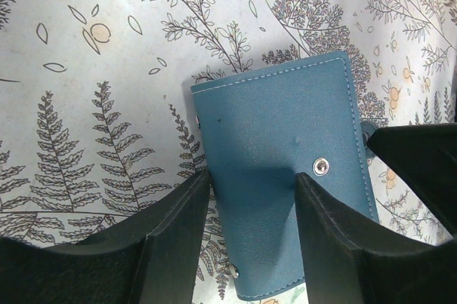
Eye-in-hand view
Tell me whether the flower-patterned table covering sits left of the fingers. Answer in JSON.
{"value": true}

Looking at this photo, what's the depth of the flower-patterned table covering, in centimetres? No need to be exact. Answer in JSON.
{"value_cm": 12}

